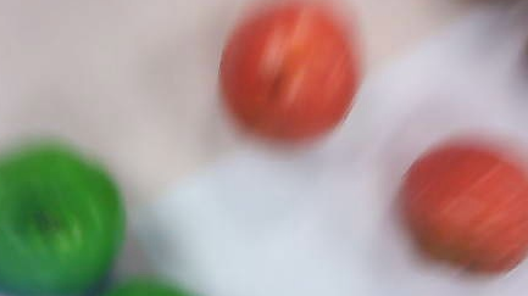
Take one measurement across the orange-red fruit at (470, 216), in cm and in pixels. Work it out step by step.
True span ≈ 6.9 cm
Opposite edges: (470, 140), (470, 268)
Apparent span = 268 − 140 = 128 px
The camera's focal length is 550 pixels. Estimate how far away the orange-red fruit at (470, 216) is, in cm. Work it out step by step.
Distance = focal length × true span / apparent span = 550 × 6.9 / 128 = 29.6 cm
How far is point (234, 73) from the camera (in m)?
0.287
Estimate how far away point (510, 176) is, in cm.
28.6
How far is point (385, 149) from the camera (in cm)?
35.4
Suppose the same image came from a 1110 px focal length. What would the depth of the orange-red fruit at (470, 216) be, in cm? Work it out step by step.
Distance = focal length × true span / apparent span = 1110 × 6.9 / 128 = 59.8 cm
